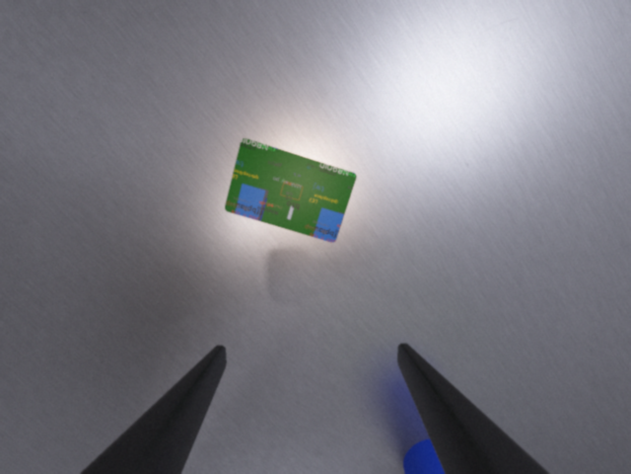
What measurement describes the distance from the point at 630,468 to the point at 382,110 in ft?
1.31

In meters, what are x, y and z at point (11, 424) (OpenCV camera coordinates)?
(-0.256, 0.157, 0.244)

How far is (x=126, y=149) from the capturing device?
0.20 meters

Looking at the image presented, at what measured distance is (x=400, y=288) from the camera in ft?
0.75

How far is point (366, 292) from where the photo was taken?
229 millimetres

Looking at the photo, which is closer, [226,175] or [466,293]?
[226,175]

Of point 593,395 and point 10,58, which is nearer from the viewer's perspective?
point 10,58

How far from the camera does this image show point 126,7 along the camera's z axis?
0.609ft

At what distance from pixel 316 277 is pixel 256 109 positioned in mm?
130

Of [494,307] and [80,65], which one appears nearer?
[80,65]

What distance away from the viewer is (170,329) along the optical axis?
0.23 meters

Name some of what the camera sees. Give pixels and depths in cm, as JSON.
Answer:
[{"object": "card", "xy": [289, 191], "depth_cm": 21.1}]

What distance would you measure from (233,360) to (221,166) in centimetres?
15.5

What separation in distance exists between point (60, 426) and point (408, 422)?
298 mm

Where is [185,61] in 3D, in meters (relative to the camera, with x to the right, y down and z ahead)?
(-0.086, -0.117, 0.193)

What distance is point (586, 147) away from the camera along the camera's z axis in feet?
0.69

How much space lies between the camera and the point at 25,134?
0.20 m

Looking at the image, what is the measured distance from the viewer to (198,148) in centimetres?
20.4
